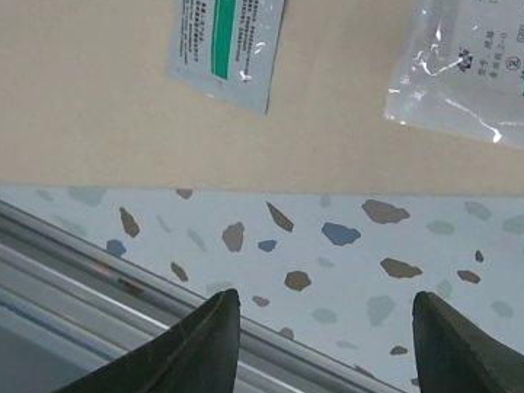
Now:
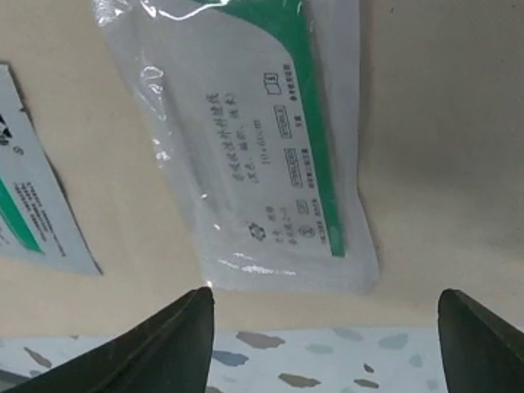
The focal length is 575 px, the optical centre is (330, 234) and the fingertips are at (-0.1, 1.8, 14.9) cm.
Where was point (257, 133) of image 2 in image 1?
out of view
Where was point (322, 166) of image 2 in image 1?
out of view
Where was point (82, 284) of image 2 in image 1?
[238, 123]
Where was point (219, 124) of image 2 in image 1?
out of view
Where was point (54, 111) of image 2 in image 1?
out of view
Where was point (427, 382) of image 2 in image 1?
out of view
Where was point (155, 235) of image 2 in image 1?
[352, 63]
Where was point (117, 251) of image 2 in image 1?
[298, 83]
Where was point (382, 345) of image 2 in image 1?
[505, 227]
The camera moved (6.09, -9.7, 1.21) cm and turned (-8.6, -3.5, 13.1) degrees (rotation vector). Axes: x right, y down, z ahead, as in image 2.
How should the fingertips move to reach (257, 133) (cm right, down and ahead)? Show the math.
In image 1: out of view, so can't triangulate
Depth by eye: about 14.3 cm
Right of the camera = (x - centre x) * depth / focal length = (257 - 330) * 14.3 / 575 = -1.8 cm
Down from the camera = (y - centre y) * depth / focal length = (133 - 234) * 14.3 / 575 = -2.5 cm
Offset = (right, down, depth) - fingertips = (-1.8, -2.5, 14.3) - (-0.1, 1.8, 14.9) = (-1.7, -4.3, -0.6) cm
If I closed now, would that point be between the fingertips? no
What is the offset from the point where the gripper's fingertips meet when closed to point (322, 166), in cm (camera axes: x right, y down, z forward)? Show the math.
In image 1: out of view, so can't triangulate
Depth by eye: about 14.5 cm
Right of the camera = (x - centre x) * depth / focal length = (322 - 330) * 14.5 / 575 = -0.2 cm
Down from the camera = (y - centre y) * depth / focal length = (166 - 234) * 14.5 / 575 = -1.7 cm
Offset = (right, down, depth) - fingertips = (-0.2, -1.7, 14.5) - (-0.1, 1.8, 14.9) = (-0.1, -3.5, -0.4) cm
If I closed now, would that point be between the fingertips? no
